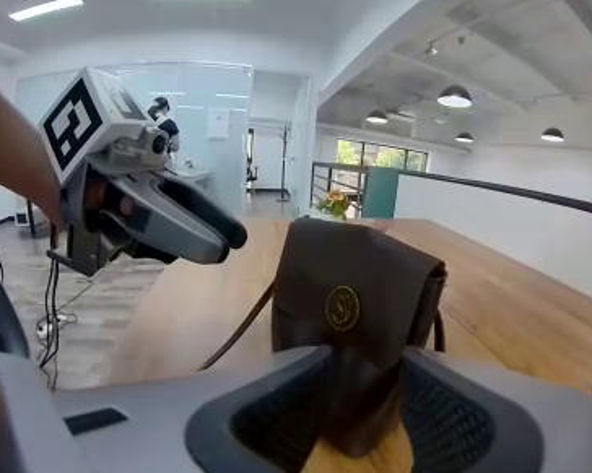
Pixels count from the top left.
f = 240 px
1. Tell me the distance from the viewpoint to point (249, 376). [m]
roughly 0.08 m
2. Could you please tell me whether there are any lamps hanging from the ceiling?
Yes, several dark dome-shaped lamps hang from the ceiling.
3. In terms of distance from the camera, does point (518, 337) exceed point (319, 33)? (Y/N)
N
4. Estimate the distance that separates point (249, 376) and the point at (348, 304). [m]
roughly 0.12 m
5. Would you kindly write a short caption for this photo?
Two grippers are held near a dark brown bag on a wooden table in a bright office.
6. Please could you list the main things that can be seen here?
In view are a dark brown bag with a round gold-coloured emblem, a wooden table, two grippers, some flowers, hanging lamps, cables on the floor, glass partitions and a person in the background.
